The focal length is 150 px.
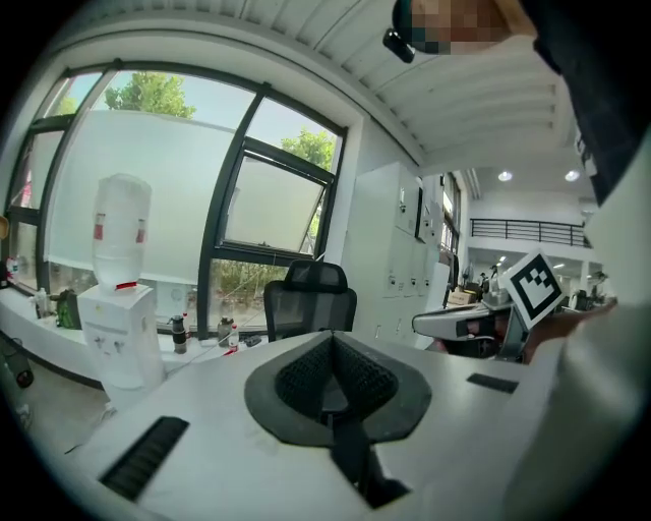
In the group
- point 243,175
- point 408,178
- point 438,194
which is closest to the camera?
point 408,178

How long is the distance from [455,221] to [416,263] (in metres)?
4.938

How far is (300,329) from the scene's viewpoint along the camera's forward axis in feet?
2.298

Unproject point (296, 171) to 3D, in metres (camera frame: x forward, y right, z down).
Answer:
(1.167, -0.257, -0.735)

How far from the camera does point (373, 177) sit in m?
0.981

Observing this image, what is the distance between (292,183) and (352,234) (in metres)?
0.699

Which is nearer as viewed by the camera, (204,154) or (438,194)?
(204,154)

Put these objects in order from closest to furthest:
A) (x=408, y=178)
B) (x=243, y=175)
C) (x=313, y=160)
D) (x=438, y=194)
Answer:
1. (x=408, y=178)
2. (x=243, y=175)
3. (x=313, y=160)
4. (x=438, y=194)

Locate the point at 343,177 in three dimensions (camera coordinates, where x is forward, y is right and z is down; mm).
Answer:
(1266, 144, -728)

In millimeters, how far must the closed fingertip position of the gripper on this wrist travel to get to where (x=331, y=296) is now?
723

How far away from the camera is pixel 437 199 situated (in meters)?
2.198

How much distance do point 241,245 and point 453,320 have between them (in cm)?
112.8

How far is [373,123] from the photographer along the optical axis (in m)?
1.205

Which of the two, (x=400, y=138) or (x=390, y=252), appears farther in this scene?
(x=400, y=138)

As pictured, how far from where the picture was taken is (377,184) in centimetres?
94.5

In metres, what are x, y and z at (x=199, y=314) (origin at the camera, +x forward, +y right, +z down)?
(0.813, -0.848, 0.374)

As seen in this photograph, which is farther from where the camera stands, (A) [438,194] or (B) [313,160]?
(A) [438,194]

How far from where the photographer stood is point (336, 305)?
80.8cm

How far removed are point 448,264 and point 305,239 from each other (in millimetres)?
2629

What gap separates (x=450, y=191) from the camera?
3.736 meters

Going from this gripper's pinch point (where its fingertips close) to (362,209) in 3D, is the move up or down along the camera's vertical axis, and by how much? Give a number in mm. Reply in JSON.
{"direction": "up", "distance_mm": 407}

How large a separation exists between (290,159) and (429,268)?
1461mm

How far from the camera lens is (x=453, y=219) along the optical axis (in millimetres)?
3862

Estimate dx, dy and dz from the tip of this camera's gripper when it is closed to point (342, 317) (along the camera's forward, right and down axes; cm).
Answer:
(68.2, 7.3, 26.6)

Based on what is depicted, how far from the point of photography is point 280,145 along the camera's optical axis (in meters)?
1.052

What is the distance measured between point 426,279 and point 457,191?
567.1cm

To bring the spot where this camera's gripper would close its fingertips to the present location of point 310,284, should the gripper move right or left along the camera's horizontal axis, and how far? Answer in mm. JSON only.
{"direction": "left", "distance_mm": 93}
